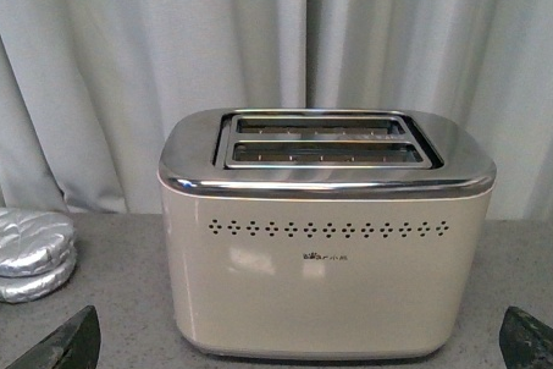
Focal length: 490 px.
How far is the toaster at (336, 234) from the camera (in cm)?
36.1
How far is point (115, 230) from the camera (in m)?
0.602
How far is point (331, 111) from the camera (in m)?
0.447
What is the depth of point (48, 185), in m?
0.611
